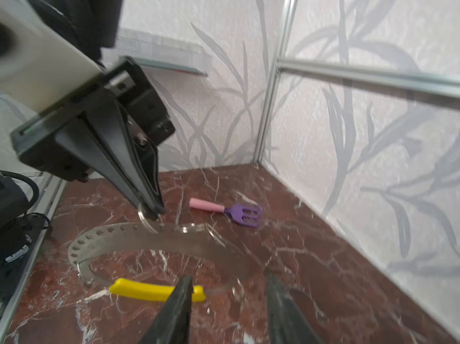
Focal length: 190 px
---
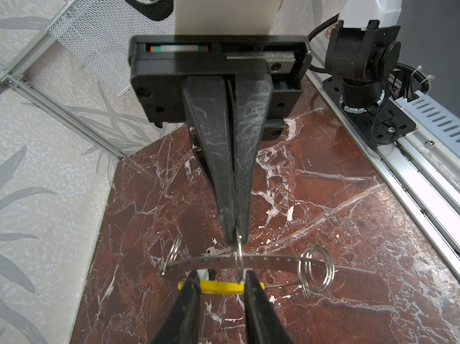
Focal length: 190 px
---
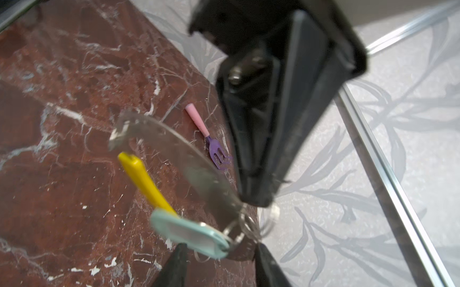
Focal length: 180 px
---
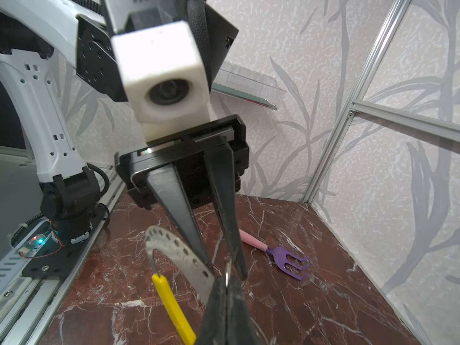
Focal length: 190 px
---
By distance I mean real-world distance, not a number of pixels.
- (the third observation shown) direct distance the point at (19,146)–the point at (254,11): 32 centimetres
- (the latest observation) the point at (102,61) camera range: 19 centimetres
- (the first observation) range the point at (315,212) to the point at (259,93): 49 centimetres
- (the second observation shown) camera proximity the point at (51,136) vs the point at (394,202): the point at (394,202)
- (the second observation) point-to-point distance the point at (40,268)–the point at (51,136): 37 centimetres
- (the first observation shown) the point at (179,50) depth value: 54 centimetres
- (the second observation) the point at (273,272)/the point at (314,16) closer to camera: the point at (273,272)
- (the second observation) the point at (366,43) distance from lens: 28 centimetres
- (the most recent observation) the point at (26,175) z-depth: 54 centimetres
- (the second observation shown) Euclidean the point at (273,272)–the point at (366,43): 34 centimetres
